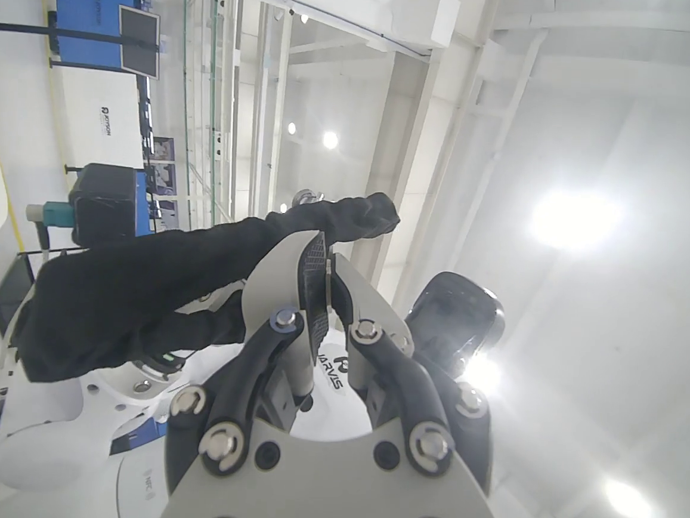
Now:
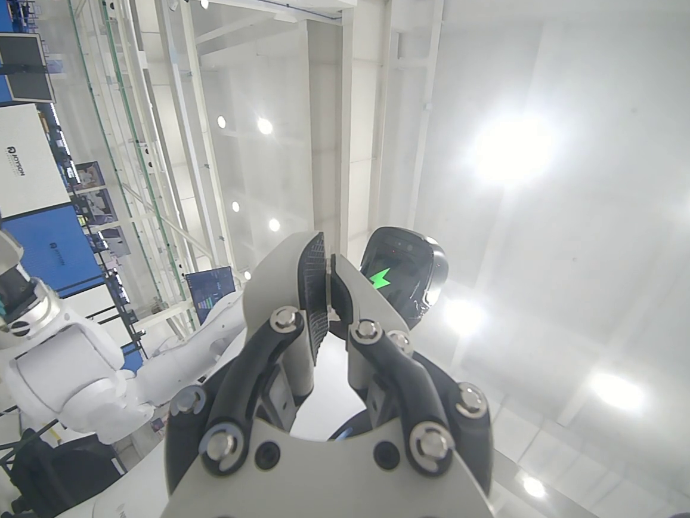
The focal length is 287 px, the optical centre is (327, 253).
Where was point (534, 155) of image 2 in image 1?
[597, 230]
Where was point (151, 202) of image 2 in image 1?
[210, 186]
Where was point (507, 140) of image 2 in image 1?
[573, 209]
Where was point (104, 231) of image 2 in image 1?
[161, 202]
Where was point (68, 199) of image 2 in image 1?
[141, 166]
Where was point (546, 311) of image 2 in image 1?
[573, 396]
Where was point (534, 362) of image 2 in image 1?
[546, 445]
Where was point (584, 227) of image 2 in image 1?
[634, 317]
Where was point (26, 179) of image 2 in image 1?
[110, 139]
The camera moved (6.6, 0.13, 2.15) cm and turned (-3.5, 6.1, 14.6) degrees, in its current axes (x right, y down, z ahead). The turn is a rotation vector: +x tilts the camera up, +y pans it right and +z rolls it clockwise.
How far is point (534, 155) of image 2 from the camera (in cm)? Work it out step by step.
In image 1: (597, 230)
Lens distortion: too large to triangulate
Depth by eye: about 313.1 cm
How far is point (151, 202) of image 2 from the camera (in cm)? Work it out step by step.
In image 1: (210, 186)
Lens distortion: small
Without the rotation = (210, 186) rotated by (3.5, -6.1, -14.6) degrees = (154, 201)
Parallax in x = 154 - 151 = 3 px, too small to triangulate
Depth by eye: about 591.3 cm
